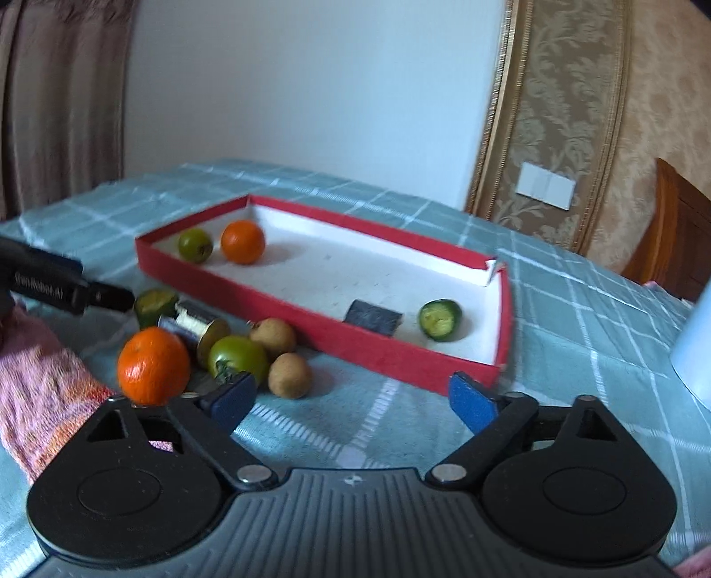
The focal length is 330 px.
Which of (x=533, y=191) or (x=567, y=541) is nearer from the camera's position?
(x=567, y=541)

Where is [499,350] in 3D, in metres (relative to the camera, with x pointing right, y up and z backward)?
(0.101, -0.037, -0.212)

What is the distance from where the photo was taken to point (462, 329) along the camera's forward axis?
0.270 metres

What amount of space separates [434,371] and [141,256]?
260 millimetres

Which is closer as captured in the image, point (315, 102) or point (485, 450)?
point (485, 450)

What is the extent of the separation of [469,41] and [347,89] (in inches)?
14.99

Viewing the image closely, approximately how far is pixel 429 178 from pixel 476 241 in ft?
1.591

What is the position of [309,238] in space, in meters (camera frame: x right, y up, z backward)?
(-0.051, 0.068, -0.380)

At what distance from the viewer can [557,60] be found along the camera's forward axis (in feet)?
1.904

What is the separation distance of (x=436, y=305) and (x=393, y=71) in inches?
31.86

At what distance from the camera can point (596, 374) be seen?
242mm

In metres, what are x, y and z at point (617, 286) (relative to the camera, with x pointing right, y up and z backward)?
(0.486, 0.019, -0.467)

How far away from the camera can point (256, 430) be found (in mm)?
160

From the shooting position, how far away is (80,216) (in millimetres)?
364

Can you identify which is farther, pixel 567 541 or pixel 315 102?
pixel 315 102

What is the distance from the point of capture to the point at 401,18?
2.199 feet

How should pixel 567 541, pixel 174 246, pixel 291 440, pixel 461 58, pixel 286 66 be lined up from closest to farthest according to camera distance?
pixel 567 541, pixel 291 440, pixel 174 246, pixel 461 58, pixel 286 66

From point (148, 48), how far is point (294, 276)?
3.850 feet

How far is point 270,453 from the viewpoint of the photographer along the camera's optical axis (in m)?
0.149

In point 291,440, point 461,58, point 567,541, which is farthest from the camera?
point 461,58

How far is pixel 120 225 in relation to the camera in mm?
351

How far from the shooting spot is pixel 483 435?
0.069 metres

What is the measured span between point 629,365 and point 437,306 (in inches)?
9.56
